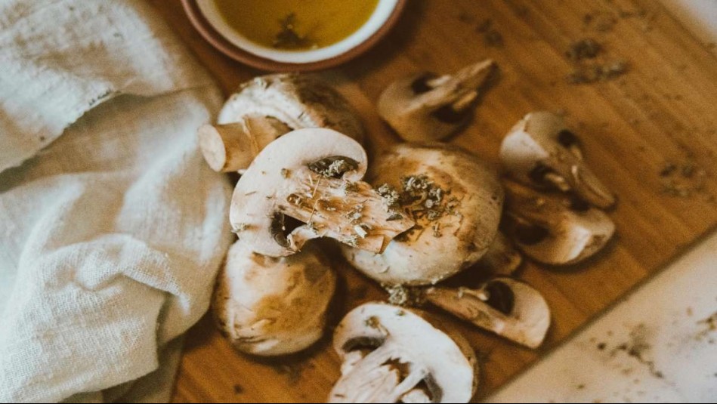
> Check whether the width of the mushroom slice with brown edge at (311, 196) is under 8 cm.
yes
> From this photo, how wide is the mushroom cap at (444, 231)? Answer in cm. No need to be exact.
5
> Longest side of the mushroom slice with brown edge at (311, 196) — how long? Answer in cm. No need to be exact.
6
